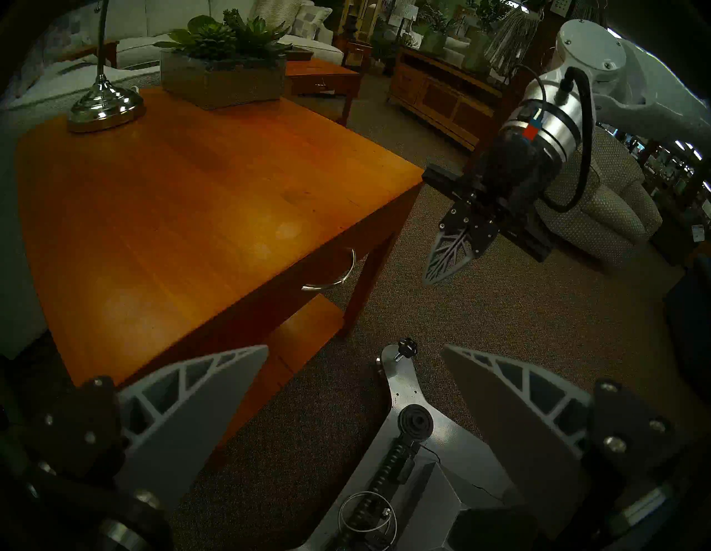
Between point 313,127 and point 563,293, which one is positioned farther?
point 563,293

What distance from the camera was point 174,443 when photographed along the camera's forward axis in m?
0.061

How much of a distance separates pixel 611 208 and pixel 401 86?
2393mm

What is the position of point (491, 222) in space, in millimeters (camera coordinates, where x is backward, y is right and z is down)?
(-249, 131, -52)

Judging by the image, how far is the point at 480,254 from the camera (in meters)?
0.257

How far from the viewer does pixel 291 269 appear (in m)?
0.265

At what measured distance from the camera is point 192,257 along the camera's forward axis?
236 millimetres

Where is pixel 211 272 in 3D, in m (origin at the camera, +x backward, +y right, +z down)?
(-0.232, -0.127, -0.004)

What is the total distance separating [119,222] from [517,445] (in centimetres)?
34.4

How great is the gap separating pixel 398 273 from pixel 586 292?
1286 mm

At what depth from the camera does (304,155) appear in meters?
0.418

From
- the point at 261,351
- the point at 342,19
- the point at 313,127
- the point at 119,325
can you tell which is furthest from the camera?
the point at 342,19

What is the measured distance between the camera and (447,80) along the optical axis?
2420mm

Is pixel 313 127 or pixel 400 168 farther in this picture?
pixel 313 127

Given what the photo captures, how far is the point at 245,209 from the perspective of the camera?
296mm

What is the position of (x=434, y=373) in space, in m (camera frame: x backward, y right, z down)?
(-0.916, 0.279, 0.335)

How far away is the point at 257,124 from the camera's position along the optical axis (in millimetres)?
456

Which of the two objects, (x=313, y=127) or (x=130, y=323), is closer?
(x=130, y=323)

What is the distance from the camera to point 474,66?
7.261ft

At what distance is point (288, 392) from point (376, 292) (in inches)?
20.09

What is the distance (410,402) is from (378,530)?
328 mm

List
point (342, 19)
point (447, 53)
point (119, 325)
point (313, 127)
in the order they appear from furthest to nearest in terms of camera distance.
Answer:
point (342, 19) > point (447, 53) > point (313, 127) > point (119, 325)

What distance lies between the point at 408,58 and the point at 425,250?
2.610 metres
